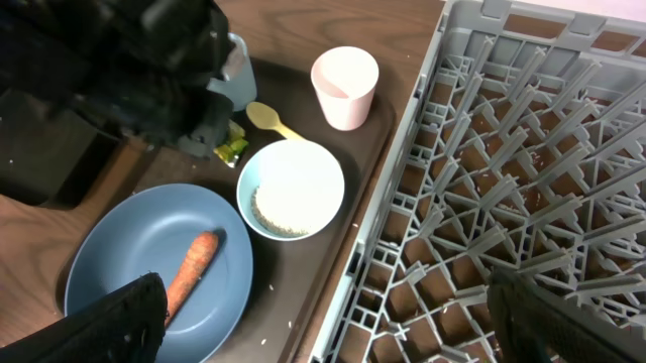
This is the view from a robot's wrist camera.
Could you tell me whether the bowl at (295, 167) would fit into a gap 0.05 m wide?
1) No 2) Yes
1)

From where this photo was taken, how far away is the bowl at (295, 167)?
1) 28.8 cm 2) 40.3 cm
2)

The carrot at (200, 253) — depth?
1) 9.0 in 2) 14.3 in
2)

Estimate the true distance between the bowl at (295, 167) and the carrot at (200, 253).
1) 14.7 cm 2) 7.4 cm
1)

